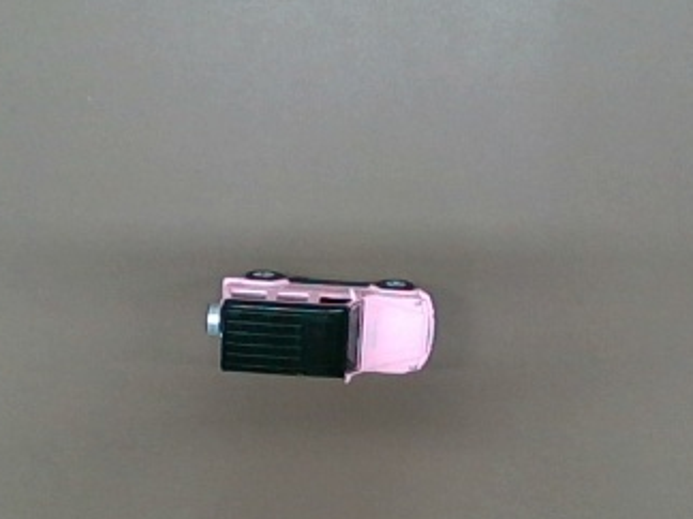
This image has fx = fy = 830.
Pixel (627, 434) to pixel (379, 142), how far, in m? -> 0.243 metres
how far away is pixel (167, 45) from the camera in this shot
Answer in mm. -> 486 millimetres
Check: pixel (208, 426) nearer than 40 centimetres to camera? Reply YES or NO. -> NO
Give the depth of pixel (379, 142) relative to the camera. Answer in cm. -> 49.5 centimetres
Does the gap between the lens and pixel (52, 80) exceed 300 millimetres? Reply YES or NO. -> YES
